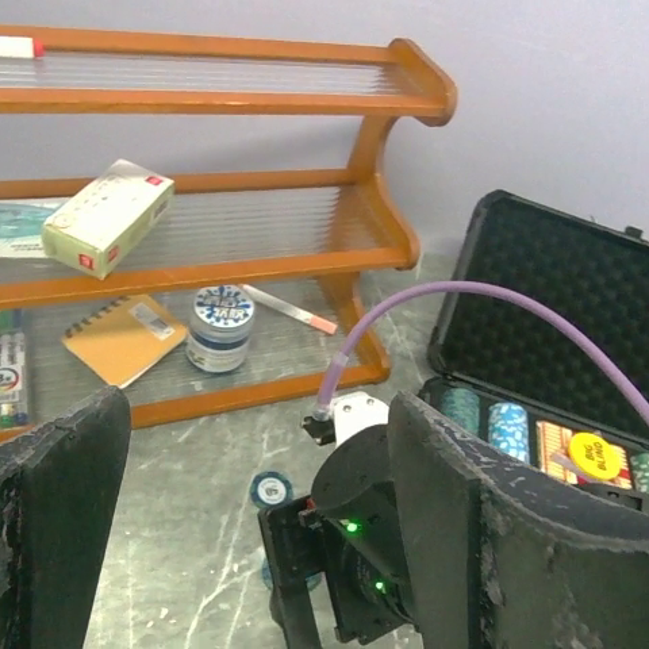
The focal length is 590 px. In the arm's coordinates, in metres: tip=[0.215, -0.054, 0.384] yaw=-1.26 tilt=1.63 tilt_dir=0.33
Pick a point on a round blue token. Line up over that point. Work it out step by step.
Round blue token: pixel (265, 486)
Spot straight below the gripper: (175, 636)
Offset right in the image ≈ 0.075 m
Offset up in the image ≈ 0.173 m
Image right, in the arm's axes = (cos(yaw), sin(yaw)) = (cos(-1.26), sin(-1.26)) = (0.306, -0.952)
Image up, in the arm's axes = (-sin(yaw), cos(yaw)) = (0.952, 0.306)
Move = offset right × image right + offset up × image up = 0.075 × (0.306, -0.952) + 0.173 × (0.952, 0.306) = (0.188, -0.018) m
New position = tip + move = (0.215, -0.054) + (0.188, -0.018) = (0.403, -0.072) m
Distance to move = √(0.188² + (-0.018)²) = 0.189 m
Lined up before moving (within 0.02 m)? 0.189 ≥ 0.02, so no
